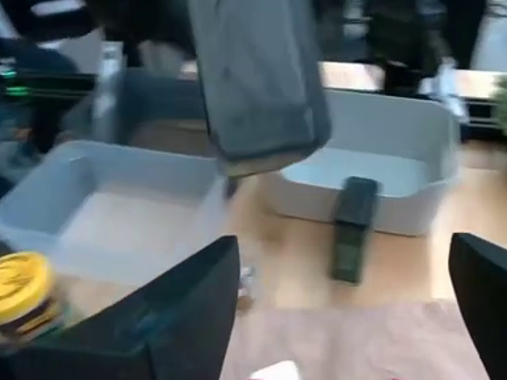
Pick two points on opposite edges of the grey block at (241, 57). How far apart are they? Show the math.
True size: about 3.0 cm
Edge pixels: (197, 65), (317, 44)
Apparent size = sqrt((317 - 197)^2 + (65 - 44)^2) = 122 px
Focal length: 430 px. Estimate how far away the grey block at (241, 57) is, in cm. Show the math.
Distance from the camera = focal length * true size / apparent size = 430 * 3.0 / 122 = 10.6 cm
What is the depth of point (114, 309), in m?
0.067
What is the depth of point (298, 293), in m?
0.393
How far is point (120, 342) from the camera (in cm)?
5.8
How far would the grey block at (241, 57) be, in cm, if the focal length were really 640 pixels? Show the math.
Distance from the camera = focal length * true size / apparent size = 640 * 3.0 / 122 = 15.7 cm
